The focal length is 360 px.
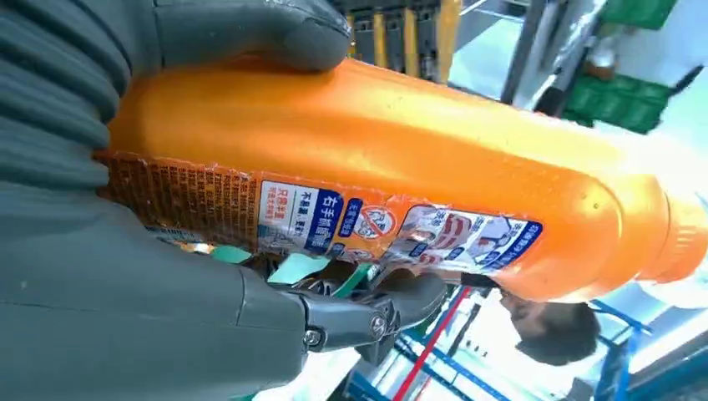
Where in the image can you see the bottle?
(400, 158)

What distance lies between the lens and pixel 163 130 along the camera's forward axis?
96 millimetres
